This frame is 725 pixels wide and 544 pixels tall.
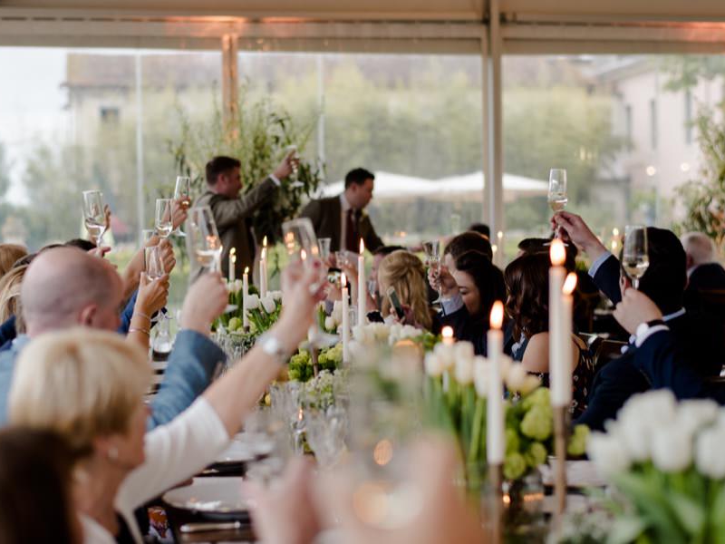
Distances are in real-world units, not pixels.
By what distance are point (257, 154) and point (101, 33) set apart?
169 cm

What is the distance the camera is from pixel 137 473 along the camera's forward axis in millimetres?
2239

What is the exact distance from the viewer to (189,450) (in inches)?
91.3

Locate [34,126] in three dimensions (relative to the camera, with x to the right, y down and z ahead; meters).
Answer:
(-2.74, -1.22, 9.82)

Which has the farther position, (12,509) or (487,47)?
(487,47)

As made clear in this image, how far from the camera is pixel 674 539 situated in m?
1.58

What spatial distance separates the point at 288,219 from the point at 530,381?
6.66 m

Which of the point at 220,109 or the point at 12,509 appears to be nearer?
the point at 12,509

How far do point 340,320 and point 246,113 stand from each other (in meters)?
5.54

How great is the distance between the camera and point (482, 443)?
2286mm

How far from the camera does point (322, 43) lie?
32.0ft

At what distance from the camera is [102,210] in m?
4.47

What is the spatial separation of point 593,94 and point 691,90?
864 millimetres

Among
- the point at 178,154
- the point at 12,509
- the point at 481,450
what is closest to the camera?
the point at 12,509

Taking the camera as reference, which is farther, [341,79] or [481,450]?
[341,79]

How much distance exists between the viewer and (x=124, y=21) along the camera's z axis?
375 inches

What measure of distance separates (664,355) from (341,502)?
1.42 m

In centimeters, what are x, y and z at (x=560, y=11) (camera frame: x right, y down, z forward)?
(167, -220, 986)

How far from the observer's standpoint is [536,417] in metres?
2.24

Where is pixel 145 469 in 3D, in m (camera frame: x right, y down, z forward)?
(-0.42, 0.38, 2.25)

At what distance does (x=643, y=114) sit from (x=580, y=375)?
6.87 metres

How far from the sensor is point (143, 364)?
6.27 feet

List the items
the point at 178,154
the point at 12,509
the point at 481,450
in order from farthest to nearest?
1. the point at 178,154
2. the point at 481,450
3. the point at 12,509
